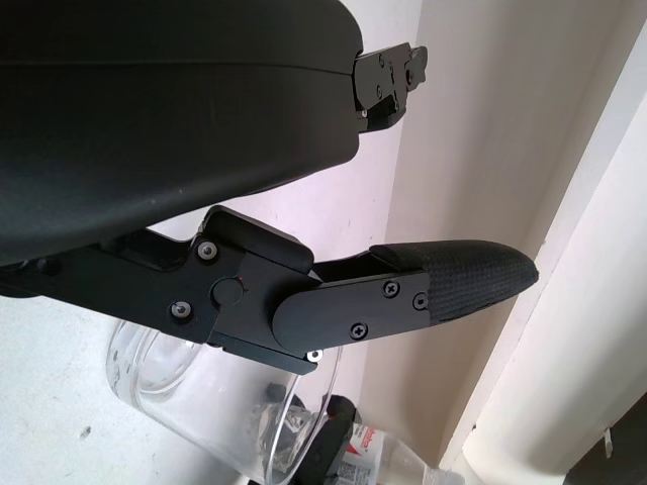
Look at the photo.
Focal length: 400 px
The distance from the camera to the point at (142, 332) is 19 cm.
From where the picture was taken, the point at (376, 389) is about 84 cm away.
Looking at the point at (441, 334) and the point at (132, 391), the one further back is the point at (441, 334).
